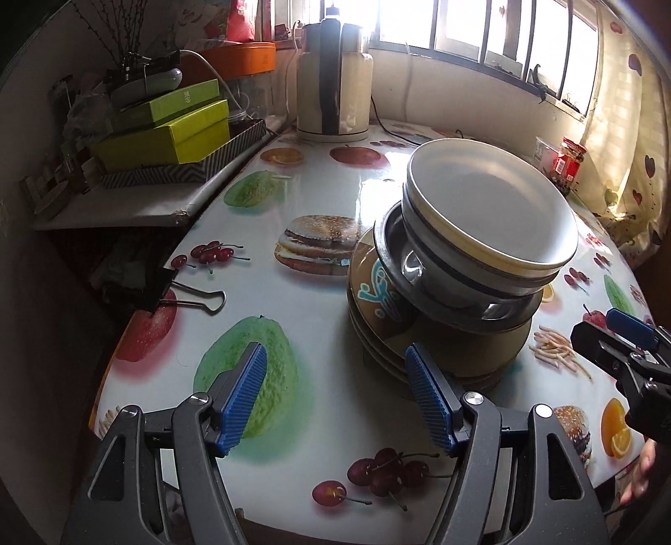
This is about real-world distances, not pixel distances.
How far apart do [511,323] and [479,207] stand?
0.074 meters

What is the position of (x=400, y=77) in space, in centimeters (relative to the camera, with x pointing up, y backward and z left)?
(52.0, -48.8, -17.0)

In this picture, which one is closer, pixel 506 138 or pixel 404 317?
pixel 404 317

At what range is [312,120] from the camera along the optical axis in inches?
15.66

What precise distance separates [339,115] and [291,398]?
434 mm

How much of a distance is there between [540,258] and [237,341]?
209mm

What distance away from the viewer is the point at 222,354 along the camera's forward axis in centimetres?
17.0

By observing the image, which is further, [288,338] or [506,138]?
[506,138]

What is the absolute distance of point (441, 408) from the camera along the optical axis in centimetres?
7.1

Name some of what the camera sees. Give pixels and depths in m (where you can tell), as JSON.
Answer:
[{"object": "kettle", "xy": [334, 80], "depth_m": 0.292}, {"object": "fruit-print table", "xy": [319, 185], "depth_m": 0.315}, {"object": "binder clip", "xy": [176, 289], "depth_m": 0.205}, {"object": "steel bowl", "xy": [424, 268]}]

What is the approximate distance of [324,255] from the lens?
0.235 m

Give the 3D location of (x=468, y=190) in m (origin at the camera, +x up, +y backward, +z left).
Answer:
(0.059, -0.142, -0.086)

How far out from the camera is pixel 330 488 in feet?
0.377

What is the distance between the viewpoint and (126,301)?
1.838 feet

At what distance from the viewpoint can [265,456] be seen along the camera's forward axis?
12.7 centimetres

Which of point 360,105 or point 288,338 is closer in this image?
point 288,338

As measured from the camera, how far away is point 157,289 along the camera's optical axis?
204 millimetres

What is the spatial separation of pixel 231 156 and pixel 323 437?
0.426 m
